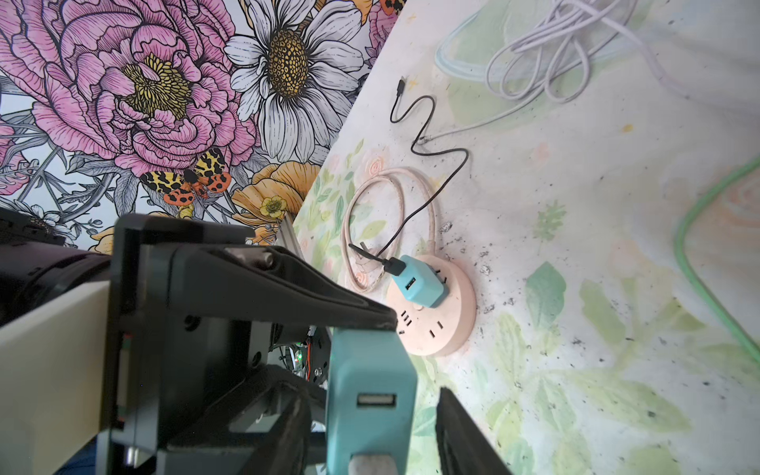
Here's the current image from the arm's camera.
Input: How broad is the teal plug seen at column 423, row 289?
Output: Approx. 1.9 inches
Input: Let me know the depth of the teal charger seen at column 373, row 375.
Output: Approx. 3.1 inches
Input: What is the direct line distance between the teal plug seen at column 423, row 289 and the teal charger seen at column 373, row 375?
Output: Approx. 6.5 inches
